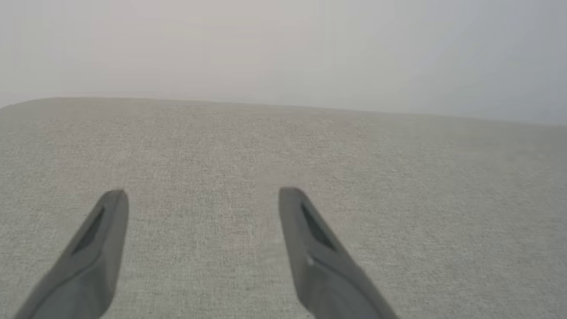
Q: Could you work out the distance between point (x=499, y=282) and point (x=366, y=126)? Use centimeters. Digits only.
A: 20.4
Q: Point (x=366, y=126) is how far from the camera? Use centimeters. Digits only.
A: 44.3
Q: Need to know the nearer one: point (x=499, y=282) or point (x=331, y=272).
A: point (x=331, y=272)
Q: depth from camera for point (x=137, y=24)
Use centimeters. Digits only.
A: 58.3
